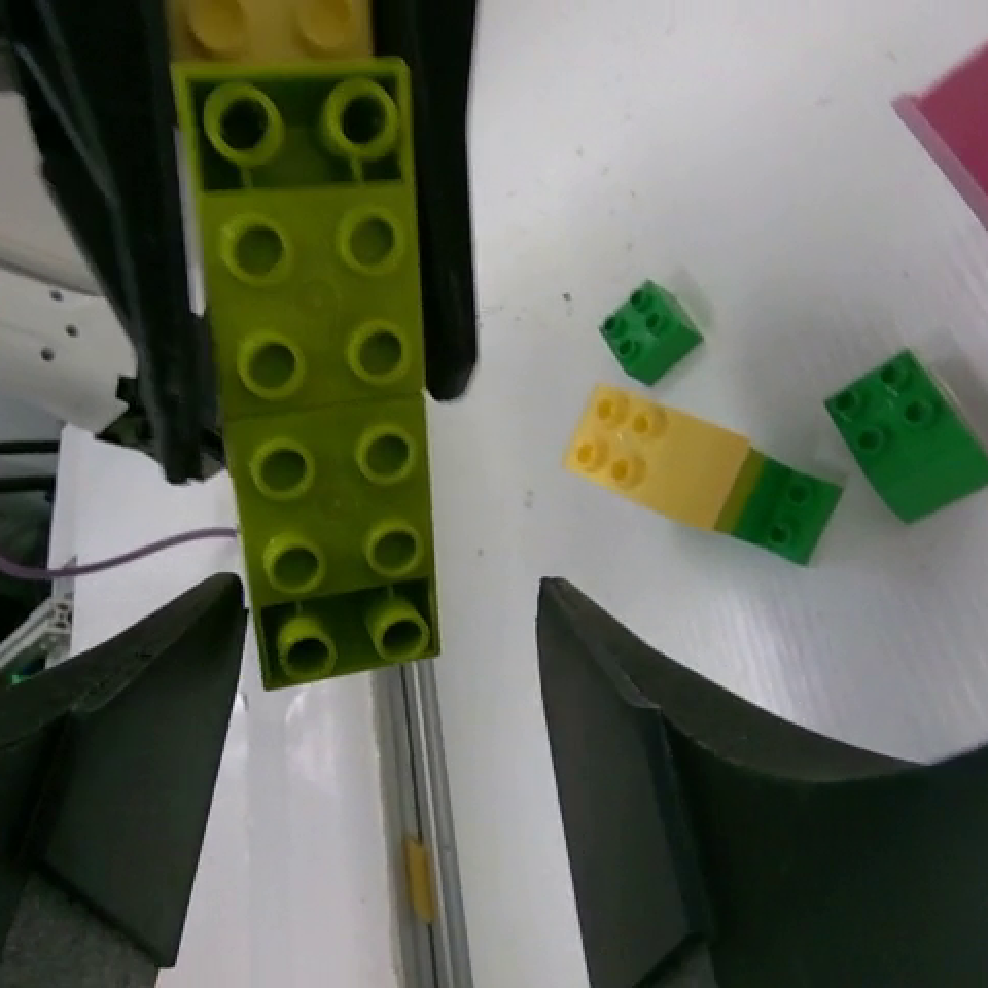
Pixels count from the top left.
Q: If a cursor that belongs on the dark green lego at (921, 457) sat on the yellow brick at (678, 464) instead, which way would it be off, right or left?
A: left
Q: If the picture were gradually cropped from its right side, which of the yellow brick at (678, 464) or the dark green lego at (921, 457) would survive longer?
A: the yellow brick
